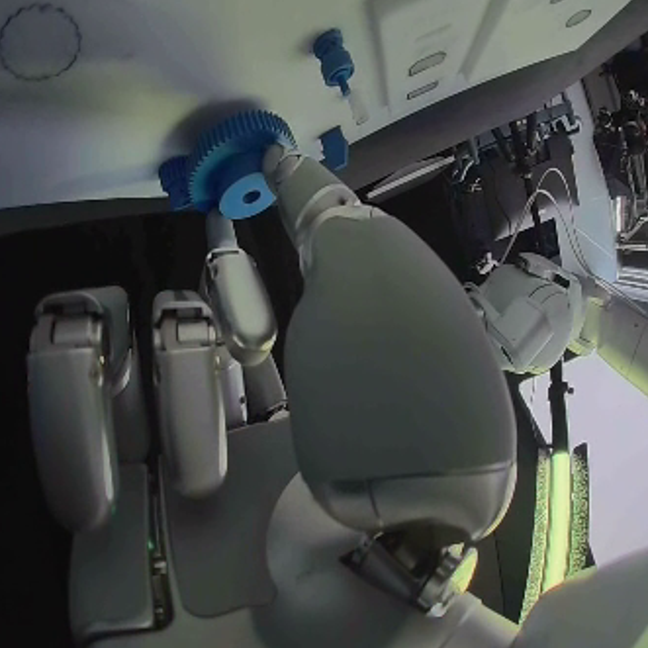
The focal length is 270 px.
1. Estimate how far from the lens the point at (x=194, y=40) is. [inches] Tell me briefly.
Maybe 2.1 inches.
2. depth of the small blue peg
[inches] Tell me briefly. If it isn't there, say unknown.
Somewhere near 3.2 inches.
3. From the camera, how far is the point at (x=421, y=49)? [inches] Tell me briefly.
Close to 3.8 inches.
